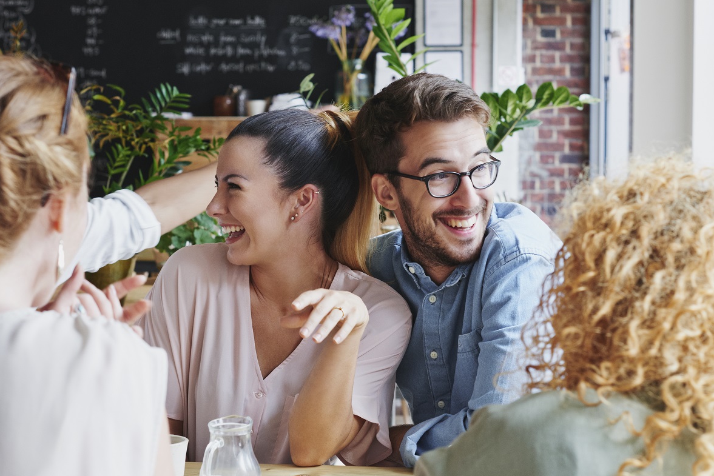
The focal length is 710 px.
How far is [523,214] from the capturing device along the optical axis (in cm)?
154

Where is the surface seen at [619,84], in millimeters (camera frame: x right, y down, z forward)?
(1554, -910, 4194)

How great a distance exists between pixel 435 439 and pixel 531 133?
12.9 ft

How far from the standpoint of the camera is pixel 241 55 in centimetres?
502

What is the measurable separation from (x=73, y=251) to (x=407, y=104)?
2.76 ft

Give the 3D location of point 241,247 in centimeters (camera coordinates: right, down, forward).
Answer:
(-24, 2, 148)

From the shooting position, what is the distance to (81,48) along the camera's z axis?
5098 mm

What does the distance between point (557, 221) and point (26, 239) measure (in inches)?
23.8

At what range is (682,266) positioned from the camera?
2.34 ft

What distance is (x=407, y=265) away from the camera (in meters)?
1.52

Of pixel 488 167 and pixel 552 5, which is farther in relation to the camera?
pixel 552 5

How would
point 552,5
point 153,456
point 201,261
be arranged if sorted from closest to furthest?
point 153,456, point 201,261, point 552,5

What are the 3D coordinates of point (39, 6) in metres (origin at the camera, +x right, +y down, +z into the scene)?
(-2.28, -1.66, 5.10)

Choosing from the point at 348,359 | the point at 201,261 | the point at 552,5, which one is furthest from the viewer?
the point at 552,5

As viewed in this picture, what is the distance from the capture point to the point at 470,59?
4.90 metres

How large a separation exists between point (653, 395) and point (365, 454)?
2.60ft

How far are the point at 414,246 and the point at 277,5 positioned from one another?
3.89 metres

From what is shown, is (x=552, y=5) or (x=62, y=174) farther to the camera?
(x=552, y=5)

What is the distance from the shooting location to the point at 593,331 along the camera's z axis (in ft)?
2.43

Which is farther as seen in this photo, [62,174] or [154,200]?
[154,200]

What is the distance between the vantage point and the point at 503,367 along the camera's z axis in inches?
49.3

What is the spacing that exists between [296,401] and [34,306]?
2.11ft

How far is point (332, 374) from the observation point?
4.17ft
